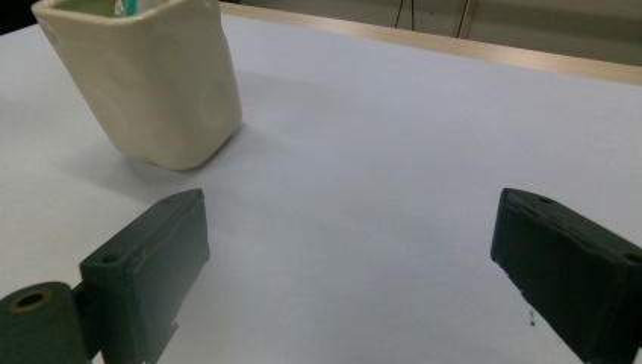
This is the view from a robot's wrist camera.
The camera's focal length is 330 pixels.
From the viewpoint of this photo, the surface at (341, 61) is 0.354 metres away.
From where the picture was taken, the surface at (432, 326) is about 0.155 metres away.
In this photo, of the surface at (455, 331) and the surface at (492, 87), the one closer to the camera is the surface at (455, 331).
